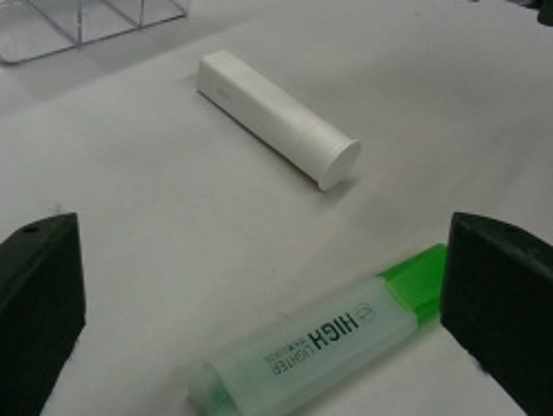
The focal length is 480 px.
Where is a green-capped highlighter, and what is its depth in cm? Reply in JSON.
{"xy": [268, 372], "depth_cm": 14.2}
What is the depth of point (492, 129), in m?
0.291
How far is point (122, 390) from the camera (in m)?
0.144
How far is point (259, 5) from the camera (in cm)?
33.8
